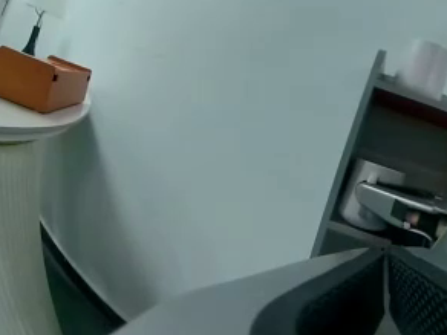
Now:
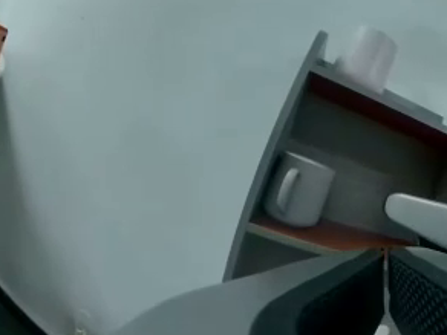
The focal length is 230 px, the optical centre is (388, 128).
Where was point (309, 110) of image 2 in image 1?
[377, 120]
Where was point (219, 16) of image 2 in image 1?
[286, 44]
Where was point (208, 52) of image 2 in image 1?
[281, 77]
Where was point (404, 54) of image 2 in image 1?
out of view
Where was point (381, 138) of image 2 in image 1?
[444, 141]
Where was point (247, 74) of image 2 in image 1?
[317, 93]
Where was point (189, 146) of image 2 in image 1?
[270, 159]
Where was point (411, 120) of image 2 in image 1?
out of view
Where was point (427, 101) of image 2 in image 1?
out of view
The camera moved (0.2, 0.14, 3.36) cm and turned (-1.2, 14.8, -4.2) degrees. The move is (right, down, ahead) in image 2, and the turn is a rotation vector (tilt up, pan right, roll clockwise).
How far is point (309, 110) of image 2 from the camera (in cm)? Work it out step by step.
Match in image 1: (377, 120)
Lens distortion: small
With the camera's turn undone = (377, 120) rotated by (1.2, -14.8, 4.2) degrees = (316, 112)
Parallax in x = 316 - 309 = 7 px, too small to triangulate
Depth ≈ 40.3 cm
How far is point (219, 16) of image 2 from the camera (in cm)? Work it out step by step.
Match in image 1: (286, 44)
Lens distortion: too large to triangulate
Depth ≈ 37.7 cm
